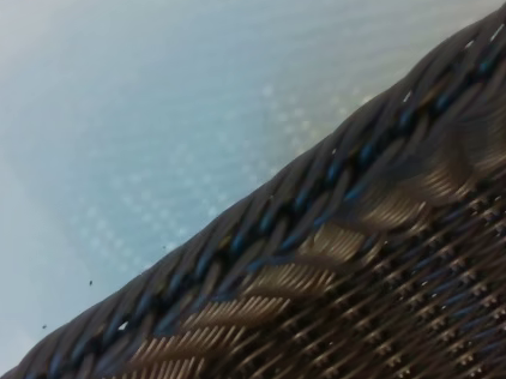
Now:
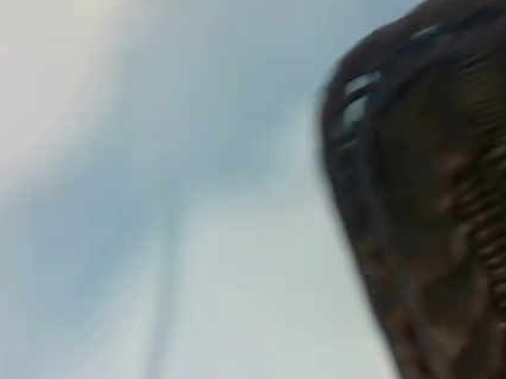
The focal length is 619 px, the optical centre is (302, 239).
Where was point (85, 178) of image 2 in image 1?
out of view
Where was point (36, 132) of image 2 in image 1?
out of view
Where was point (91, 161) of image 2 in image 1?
out of view
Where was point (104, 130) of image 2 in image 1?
out of view
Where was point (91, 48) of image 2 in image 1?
out of view
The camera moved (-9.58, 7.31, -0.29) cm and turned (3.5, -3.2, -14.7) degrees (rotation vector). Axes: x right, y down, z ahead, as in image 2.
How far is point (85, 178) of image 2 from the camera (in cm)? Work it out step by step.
In image 1: out of view, so can't triangulate
Depth ≈ 30.9 cm
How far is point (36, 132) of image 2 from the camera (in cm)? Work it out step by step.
In image 1: out of view, so can't triangulate
Depth ≈ 31.2 cm
